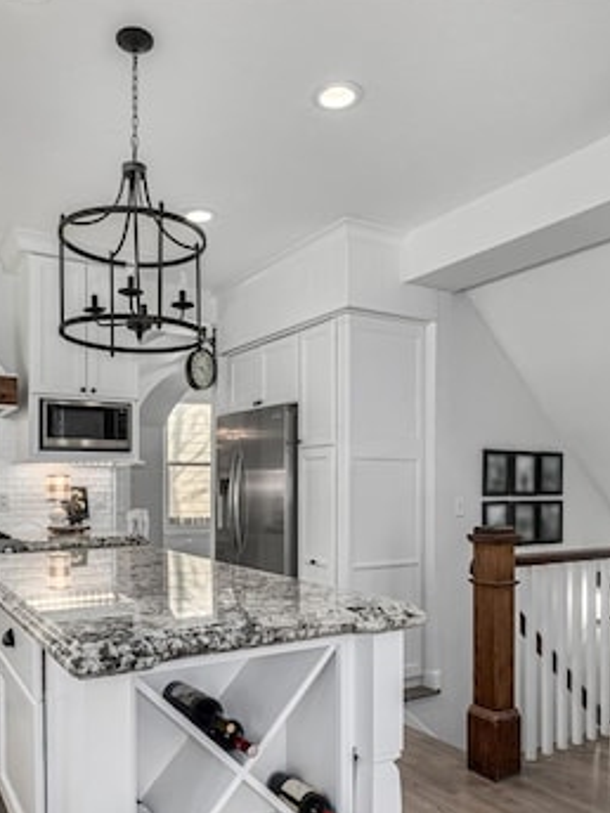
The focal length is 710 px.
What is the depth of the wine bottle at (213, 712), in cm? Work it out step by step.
Edge pixels: (168, 683), (250, 750)
Real size ≈ 24.4 cm
Size in pixels = √((250 - 168)² + (750 - 683)²) = 106 px
Distance from the camera = focal length · real size / size in pixels = 710 · 24.4 / 106 = 163.4 cm
